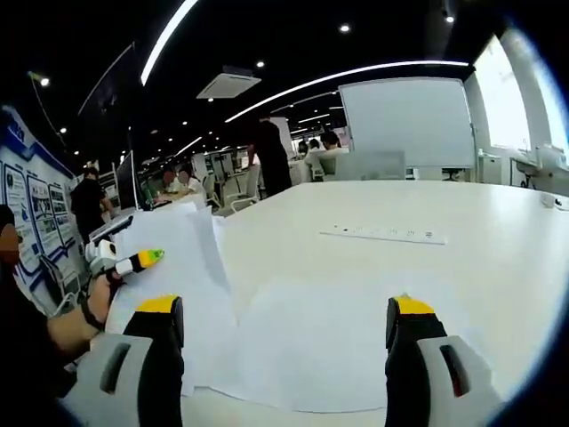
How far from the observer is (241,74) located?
2.45m

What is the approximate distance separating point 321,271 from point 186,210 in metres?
0.27

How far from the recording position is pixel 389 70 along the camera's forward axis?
281.7 centimetres

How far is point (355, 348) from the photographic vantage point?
6.04 inches

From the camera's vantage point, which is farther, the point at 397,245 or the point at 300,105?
the point at 300,105

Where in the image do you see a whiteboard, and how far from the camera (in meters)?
[408,119], 0.848 meters

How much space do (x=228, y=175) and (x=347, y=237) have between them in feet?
15.31

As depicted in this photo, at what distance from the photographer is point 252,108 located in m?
4.32

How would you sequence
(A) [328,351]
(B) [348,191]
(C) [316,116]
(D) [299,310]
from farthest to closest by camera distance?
1. (C) [316,116]
2. (B) [348,191]
3. (D) [299,310]
4. (A) [328,351]

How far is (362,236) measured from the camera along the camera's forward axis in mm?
386

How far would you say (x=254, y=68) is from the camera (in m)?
2.62

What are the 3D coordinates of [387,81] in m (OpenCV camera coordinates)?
(0.635, -0.837, 0.810)

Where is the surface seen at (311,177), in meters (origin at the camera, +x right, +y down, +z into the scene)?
(0.521, -0.754, 3.597)

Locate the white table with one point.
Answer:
[444, 267]

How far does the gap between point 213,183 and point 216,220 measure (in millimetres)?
2645

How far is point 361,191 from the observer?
734 mm

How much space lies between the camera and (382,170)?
3.011ft

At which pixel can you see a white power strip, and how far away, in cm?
(387, 235), 36.2 cm

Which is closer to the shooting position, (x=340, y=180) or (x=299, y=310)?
(x=299, y=310)

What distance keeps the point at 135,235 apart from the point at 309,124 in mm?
5125
